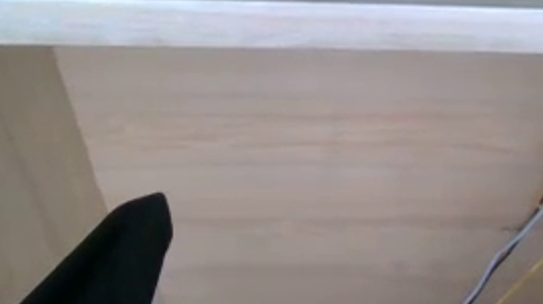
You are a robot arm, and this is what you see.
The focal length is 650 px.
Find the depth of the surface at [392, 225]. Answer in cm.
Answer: approximately 98 cm
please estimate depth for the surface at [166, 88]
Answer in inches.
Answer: approximately 33 in
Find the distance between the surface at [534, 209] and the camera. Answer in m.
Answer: approximately 0.94 m
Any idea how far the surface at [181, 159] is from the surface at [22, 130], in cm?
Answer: approximately 23 cm
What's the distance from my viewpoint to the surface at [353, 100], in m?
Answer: approximately 0.84 m
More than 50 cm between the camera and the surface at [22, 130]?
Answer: yep
